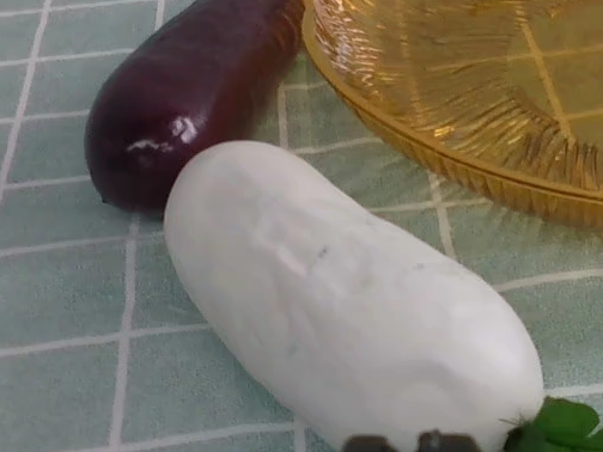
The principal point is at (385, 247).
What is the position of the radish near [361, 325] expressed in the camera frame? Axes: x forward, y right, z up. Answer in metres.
(0.230, -0.005, -0.017)

